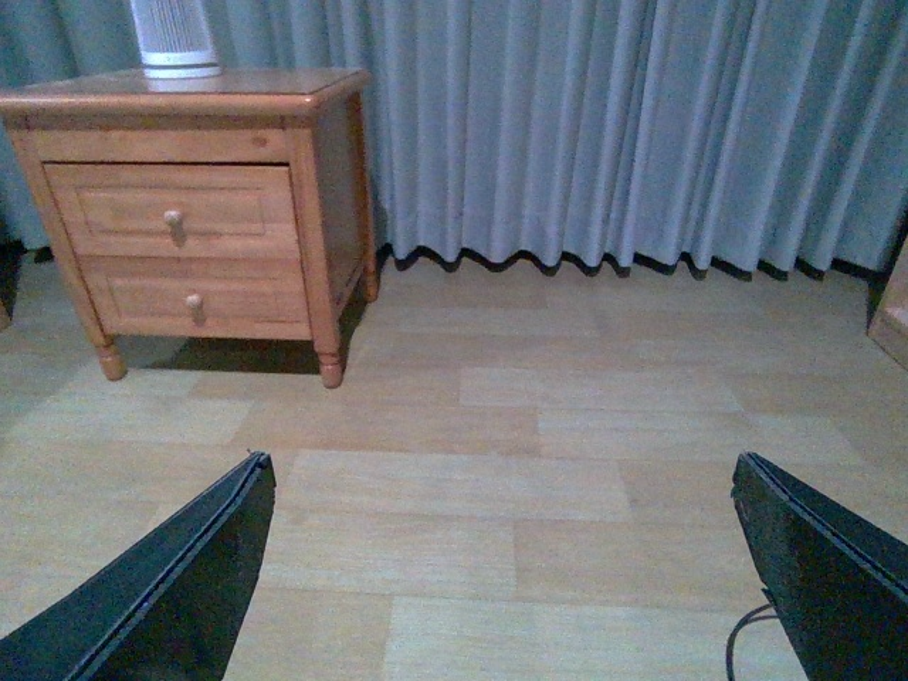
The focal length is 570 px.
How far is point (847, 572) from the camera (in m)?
0.075
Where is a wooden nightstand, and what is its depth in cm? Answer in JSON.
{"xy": [203, 202], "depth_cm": 83.6}
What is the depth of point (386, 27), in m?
1.096
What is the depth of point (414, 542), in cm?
74.8
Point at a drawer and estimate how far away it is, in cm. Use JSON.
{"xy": [152, 212], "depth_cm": 84.5}
